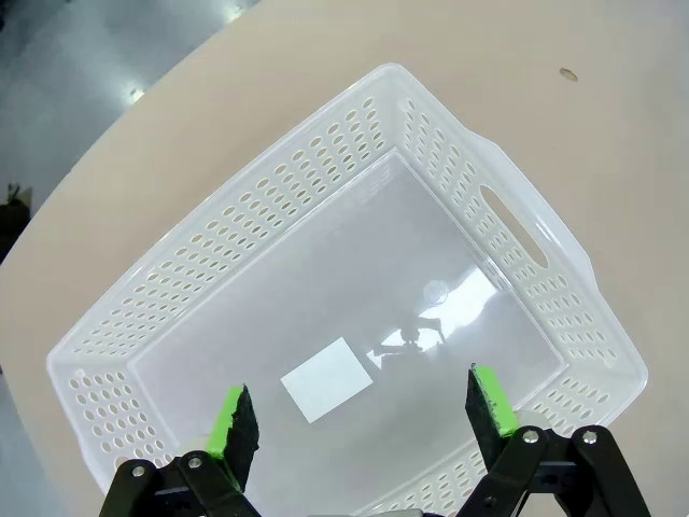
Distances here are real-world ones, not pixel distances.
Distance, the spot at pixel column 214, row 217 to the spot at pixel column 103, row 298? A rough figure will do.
approximately 3 inches
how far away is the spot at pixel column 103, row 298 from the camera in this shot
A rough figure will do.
approximately 8 inches
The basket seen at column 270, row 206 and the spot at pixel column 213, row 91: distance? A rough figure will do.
approximately 6 inches
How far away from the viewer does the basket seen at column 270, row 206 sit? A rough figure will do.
approximately 10 inches
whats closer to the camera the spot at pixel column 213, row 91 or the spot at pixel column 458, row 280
the spot at pixel column 458, row 280
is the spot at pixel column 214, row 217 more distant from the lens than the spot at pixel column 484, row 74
no
